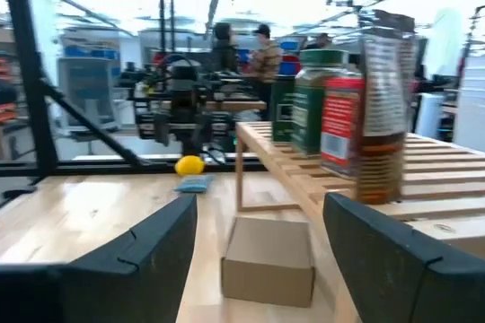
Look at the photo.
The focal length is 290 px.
> Of the two, the green jar at 323,62 and the brown cardboard box at 268,270, which one is farther back?
A) the green jar
B) the brown cardboard box
B
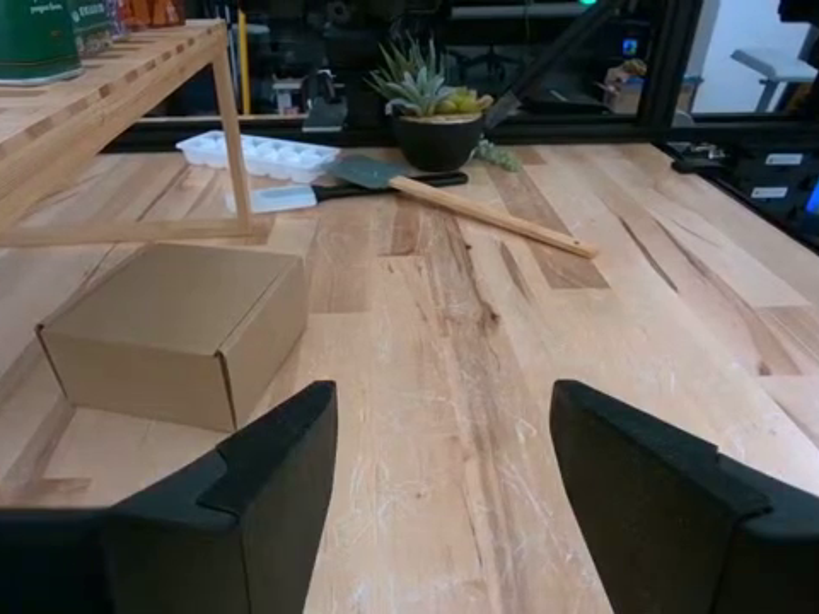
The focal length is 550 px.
> Of the two, the small cardboard box at 169,341 and the white ice-cube tray, which one is farther back?
A) the white ice-cube tray
B) the small cardboard box
A
